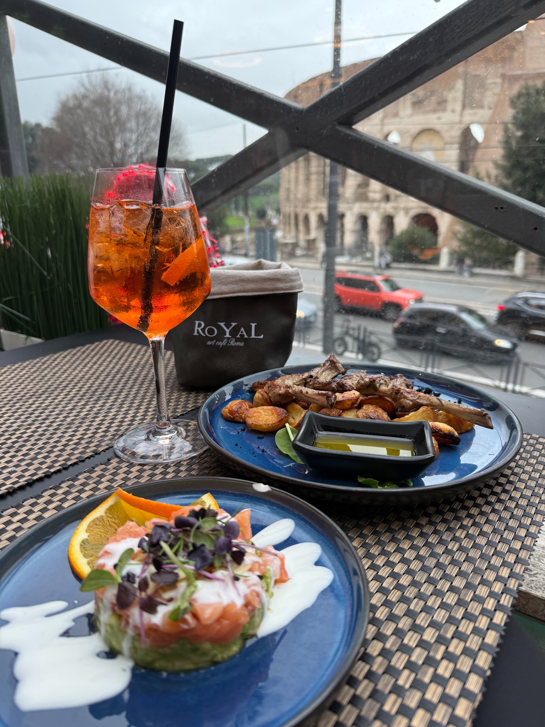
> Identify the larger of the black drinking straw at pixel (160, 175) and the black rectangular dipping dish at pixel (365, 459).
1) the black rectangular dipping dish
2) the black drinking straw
2
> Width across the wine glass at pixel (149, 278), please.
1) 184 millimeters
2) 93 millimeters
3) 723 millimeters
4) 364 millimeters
2
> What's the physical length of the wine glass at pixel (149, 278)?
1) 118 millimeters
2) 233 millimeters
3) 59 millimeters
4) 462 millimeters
2
